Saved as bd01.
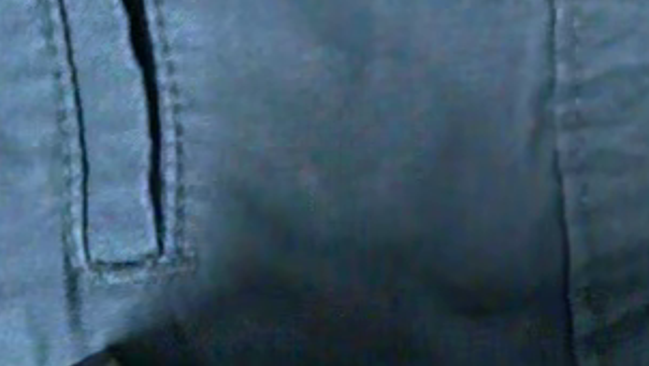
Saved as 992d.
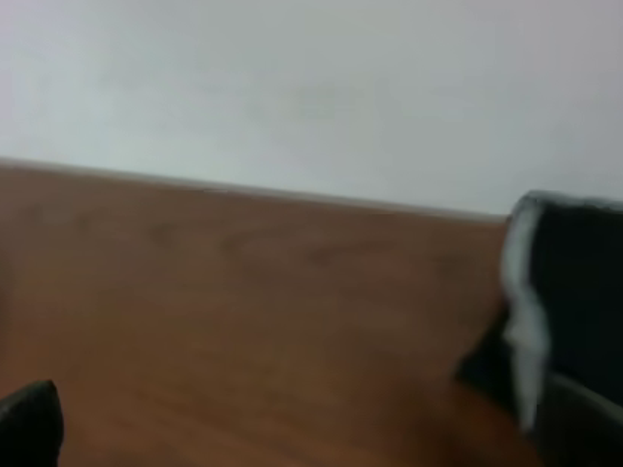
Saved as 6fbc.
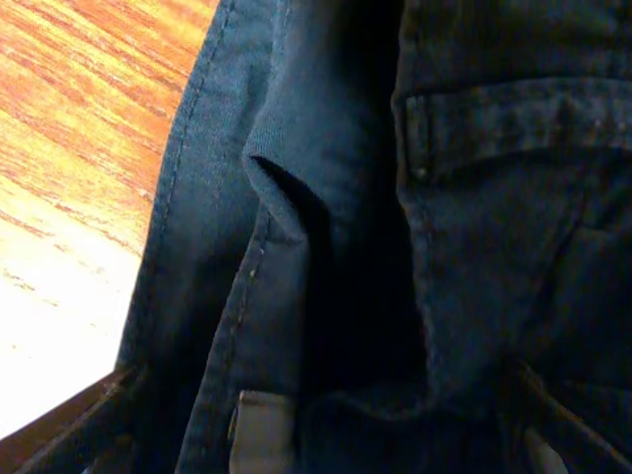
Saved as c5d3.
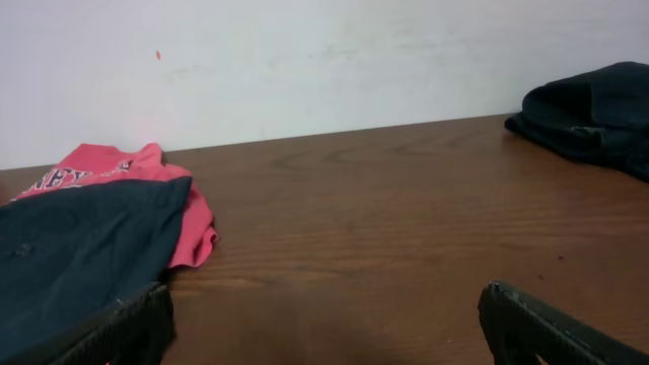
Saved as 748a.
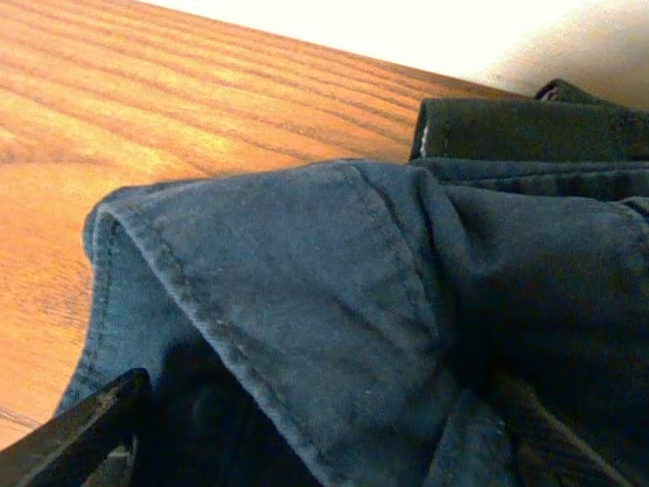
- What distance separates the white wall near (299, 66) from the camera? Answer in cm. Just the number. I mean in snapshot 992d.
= 51.1
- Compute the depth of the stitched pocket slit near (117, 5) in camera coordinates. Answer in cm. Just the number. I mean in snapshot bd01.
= 10.5
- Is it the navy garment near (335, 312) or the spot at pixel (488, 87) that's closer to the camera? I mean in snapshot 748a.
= navy garment near (335, 312)
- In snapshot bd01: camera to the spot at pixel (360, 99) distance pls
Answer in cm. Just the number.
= 10.0
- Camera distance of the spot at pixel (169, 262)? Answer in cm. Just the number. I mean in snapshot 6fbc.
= 10.1
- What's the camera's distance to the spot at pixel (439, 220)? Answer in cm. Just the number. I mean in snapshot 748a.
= 9.0
